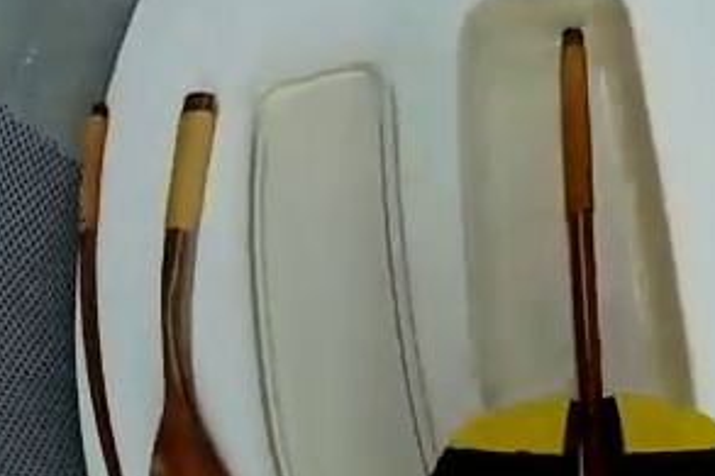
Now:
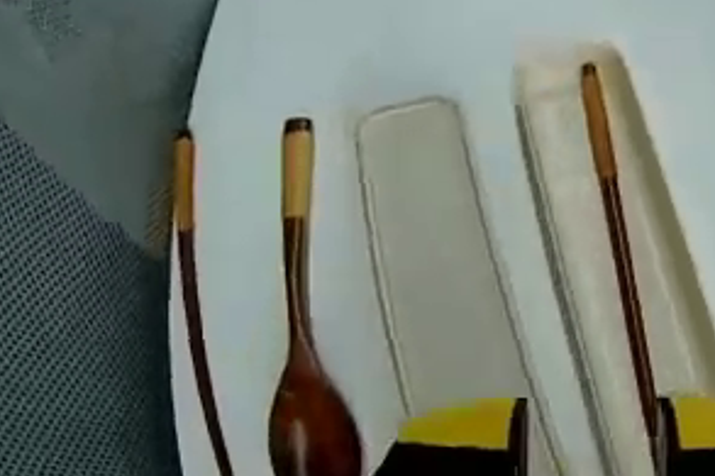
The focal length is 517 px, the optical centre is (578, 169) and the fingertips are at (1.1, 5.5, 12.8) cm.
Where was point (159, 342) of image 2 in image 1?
[67, 362]
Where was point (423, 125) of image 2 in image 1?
[336, 103]
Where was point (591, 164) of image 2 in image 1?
[558, 168]
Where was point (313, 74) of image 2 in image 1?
[246, 35]
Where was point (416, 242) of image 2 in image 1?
[307, 267]
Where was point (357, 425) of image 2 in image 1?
out of view
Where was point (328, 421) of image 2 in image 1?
out of view
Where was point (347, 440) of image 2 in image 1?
out of view
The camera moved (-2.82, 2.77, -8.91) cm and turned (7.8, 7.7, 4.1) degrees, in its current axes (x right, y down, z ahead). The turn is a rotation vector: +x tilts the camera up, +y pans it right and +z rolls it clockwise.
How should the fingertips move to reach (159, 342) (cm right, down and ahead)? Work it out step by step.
In image 1: (67, 362)
Lens distortion: too large to triangulate
Depth by eye: about 17.7 cm
Right of the camera: about -20.2 cm
Down from the camera: about 8.4 cm
Offset = (right, down, depth) - fingertips = (-20.2, 8.4, 17.7) - (1.1, 5.5, 12.8) = (-21.3, 2.9, 4.9) cm
Would the fingertips close on that exact spot? no
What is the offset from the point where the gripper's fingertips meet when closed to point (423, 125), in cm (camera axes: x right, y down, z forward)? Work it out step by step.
In image 1: (336, 103)
Lens distortion: large, but it has little effect on this depth
Without the rotation = (336, 103) rotated by (-7.8, -7.7, -4.1) degrees = (245, 193)
Disparity in x = 245 - 423 = -178 px
Pixels from centre = 245 - 578 = -333 px
Depth = (focal length * move right - pixels from centre * move ahead) / disparity = (517 * (-2.82) - (-333) * (-8.91)) / (-178) = (-1457.94 - 2967.03) / (-178) = -4424.97 / (-178) = 24.9 cm
Right of the camera: about -7.8 cm
Down from the camera: about -2.2 cm
Offset = (right, down, depth) - fingertips = (-7.8, -2.2, 24.9) - (1.1, 5.5, 12.8) = (-8.9, -7.7, 12.1) cm
Would the fingertips close on that exact spot? no
